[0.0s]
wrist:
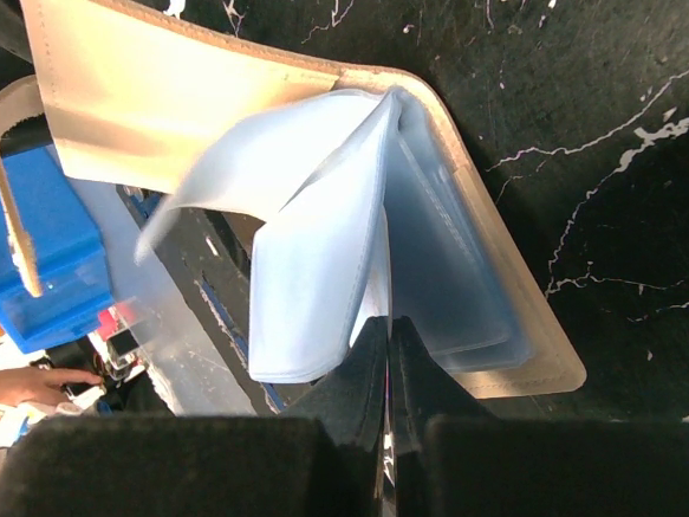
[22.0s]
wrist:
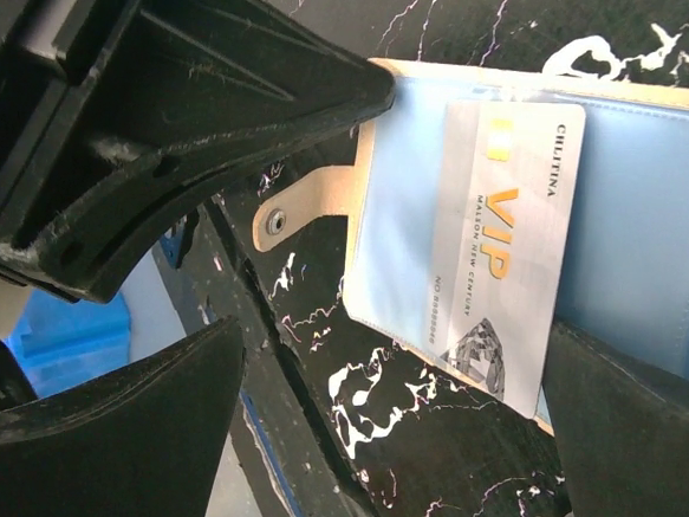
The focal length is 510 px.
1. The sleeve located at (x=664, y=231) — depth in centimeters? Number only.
10.8
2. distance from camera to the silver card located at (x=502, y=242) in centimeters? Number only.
14.6
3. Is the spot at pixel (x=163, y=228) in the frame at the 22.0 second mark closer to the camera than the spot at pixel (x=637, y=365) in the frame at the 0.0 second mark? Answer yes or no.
no
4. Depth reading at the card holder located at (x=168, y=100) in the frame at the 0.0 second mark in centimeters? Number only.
13.9
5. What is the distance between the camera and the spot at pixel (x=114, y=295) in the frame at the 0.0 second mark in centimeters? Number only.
68.7
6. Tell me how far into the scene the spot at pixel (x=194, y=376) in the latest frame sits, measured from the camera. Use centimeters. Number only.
11.4
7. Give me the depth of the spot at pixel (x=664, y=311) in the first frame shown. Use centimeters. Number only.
9.8
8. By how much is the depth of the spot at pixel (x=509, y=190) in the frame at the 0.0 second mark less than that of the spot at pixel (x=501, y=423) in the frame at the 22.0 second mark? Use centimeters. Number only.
5.8
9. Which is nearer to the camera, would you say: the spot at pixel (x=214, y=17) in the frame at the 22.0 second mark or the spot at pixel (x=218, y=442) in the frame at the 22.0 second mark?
spot at pixel (x=218, y=442) in the frame at the 22.0 second mark
